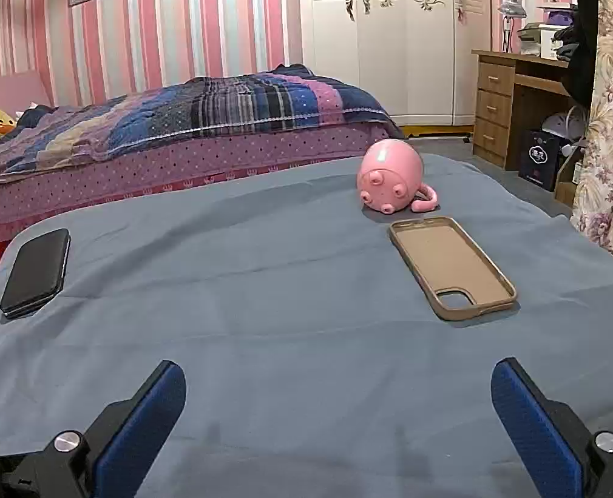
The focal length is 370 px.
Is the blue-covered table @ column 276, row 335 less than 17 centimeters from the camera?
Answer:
nope
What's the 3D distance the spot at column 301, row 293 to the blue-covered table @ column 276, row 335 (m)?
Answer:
roughly 0.052 meters
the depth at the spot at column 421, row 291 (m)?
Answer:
roughly 0.299 meters
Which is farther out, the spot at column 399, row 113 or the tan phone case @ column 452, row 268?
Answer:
the spot at column 399, row 113
